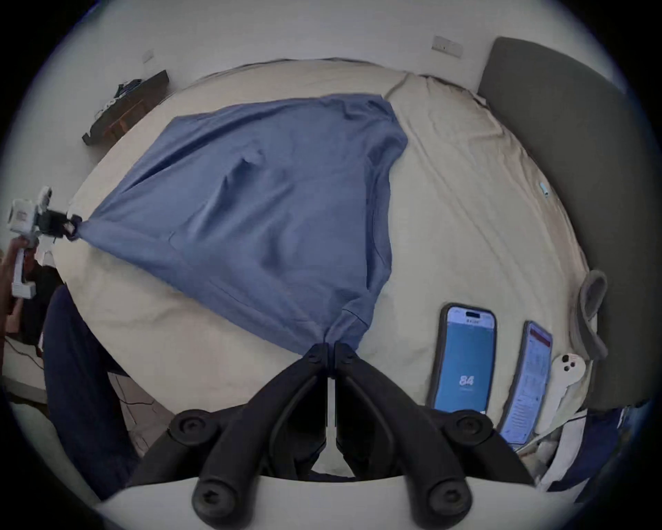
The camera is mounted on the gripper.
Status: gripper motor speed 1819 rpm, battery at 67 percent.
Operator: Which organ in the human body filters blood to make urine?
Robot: The kidney
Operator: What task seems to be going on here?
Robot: Folding or spreading out a garment
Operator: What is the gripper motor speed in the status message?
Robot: The gripper motor speed is 1819 rpm.
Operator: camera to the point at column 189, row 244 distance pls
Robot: approximately 186 millimetres
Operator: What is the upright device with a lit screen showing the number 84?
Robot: A smartphone
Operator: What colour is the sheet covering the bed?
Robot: Cream or beige
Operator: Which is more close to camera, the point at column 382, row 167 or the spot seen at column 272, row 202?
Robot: the spot seen at column 272, row 202
